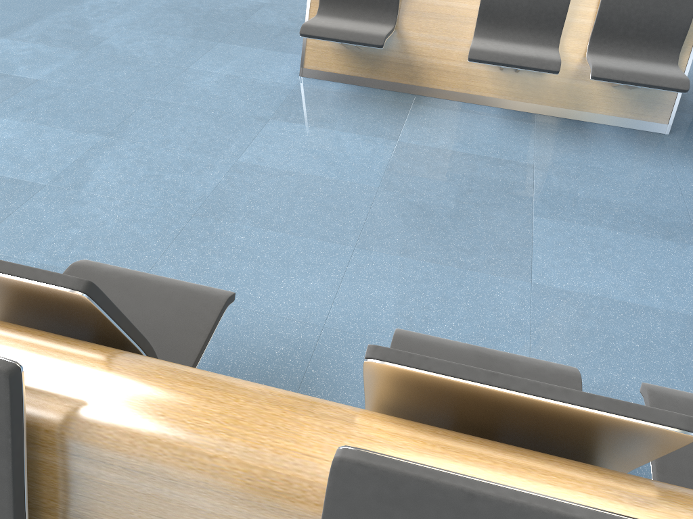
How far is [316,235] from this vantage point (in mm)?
2600

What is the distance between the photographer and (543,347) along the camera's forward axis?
2.16 meters

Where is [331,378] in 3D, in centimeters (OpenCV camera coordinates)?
(-5, 40, 201)

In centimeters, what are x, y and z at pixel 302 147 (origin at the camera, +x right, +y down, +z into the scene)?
(-23, -59, 318)

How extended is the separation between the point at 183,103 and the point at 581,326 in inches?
98.6

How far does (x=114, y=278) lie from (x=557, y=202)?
2090mm

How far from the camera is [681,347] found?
2.20 meters

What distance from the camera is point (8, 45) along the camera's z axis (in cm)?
402

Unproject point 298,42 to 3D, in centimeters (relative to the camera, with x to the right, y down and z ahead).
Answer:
(-35, -157, 435)

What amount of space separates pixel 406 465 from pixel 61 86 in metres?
3.58

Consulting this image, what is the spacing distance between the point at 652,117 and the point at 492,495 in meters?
3.41

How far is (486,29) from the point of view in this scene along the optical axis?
353 centimetres

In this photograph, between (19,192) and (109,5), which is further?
(109,5)

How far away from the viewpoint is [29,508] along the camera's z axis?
40.0 inches

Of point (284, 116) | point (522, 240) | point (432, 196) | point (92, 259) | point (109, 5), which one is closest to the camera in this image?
point (92, 259)

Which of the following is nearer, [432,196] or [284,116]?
[432,196]

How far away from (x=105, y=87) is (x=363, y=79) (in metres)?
1.57

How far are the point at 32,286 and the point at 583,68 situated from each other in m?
3.37

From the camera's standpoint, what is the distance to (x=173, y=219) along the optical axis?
2.63 metres

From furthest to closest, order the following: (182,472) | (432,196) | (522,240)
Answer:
(432,196)
(522,240)
(182,472)

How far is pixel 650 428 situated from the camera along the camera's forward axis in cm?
86

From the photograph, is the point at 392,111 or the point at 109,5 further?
the point at 109,5

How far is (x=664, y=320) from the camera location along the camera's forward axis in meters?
2.31
